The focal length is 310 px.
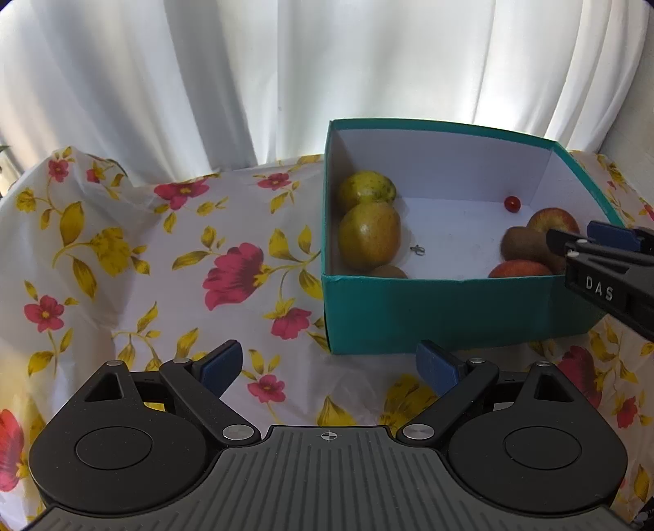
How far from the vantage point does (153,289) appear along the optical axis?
306 millimetres

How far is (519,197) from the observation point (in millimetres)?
353

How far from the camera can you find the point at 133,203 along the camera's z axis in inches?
13.59

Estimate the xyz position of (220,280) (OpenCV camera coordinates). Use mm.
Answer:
(-112, 11, 309)

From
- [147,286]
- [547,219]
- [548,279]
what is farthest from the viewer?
[147,286]

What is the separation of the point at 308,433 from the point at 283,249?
0.911 feet

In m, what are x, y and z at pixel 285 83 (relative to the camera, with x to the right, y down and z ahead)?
(-0.053, -0.233, 0.329)

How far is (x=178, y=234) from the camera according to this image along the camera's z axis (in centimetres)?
35.8

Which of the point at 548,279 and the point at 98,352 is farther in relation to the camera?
the point at 98,352

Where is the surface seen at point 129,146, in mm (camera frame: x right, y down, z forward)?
(-297, -185, 363)

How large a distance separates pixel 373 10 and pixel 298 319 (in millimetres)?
373

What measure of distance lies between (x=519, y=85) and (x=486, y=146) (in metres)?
0.212

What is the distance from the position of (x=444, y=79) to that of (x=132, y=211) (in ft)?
1.559

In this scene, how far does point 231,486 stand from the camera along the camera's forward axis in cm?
4.4

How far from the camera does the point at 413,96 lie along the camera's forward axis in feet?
1.262

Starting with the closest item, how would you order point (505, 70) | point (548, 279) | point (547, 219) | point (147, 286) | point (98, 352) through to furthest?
point (548, 279)
point (98, 352)
point (547, 219)
point (147, 286)
point (505, 70)

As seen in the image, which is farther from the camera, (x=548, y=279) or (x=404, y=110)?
(x=404, y=110)

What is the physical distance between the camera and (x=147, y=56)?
0.937 feet

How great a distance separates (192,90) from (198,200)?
0.155 m

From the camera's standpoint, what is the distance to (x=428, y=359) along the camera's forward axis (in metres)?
0.124

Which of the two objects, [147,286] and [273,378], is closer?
[273,378]

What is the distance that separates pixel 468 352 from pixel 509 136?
0.817 feet

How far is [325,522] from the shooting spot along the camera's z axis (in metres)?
0.037
